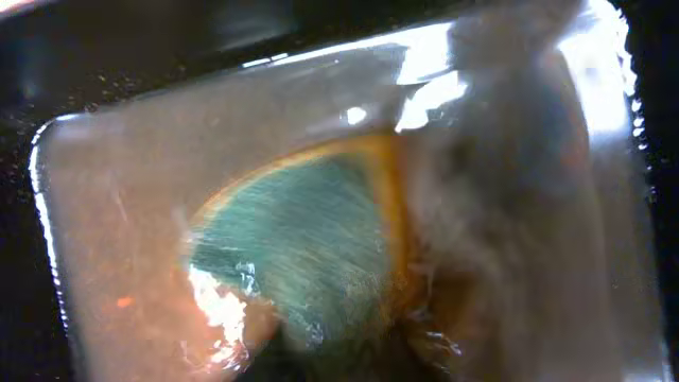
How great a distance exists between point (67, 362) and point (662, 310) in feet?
0.542

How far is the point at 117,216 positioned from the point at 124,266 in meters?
0.016

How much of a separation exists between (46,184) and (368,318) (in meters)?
0.109

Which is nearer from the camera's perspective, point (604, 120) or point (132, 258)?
point (604, 120)

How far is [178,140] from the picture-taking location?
9.8cm

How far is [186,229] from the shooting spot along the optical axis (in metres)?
0.096

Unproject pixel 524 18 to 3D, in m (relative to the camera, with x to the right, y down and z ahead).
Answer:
(0.042, -0.039, 0.077)

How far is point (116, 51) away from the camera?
0.082m

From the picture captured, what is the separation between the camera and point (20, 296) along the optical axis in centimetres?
10.3

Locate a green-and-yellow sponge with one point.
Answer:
[308,244]

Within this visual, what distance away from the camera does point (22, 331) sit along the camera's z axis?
102mm

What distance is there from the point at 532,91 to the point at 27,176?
14.5cm

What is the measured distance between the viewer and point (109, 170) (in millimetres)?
104

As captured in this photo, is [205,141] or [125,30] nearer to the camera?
[125,30]

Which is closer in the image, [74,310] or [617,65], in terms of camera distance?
[617,65]

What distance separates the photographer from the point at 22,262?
105 mm

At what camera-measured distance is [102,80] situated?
92 millimetres

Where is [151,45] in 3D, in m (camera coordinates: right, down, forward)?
(-0.044, -0.035, 0.082)
